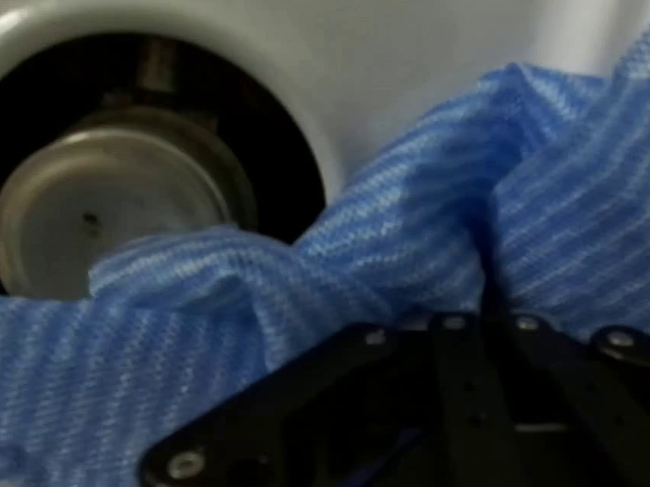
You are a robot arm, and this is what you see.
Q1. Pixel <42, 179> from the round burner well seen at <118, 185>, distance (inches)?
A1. They're about 0.7 inches apart.

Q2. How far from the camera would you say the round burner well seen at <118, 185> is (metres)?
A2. 0.147 metres or so.

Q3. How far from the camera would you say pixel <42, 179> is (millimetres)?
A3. I'd say 147 millimetres.

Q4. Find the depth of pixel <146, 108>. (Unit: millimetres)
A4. It's 158 millimetres away.

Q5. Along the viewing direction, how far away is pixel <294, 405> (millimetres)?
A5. Estimated at 99 millimetres.

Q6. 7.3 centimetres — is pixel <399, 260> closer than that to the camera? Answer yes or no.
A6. no

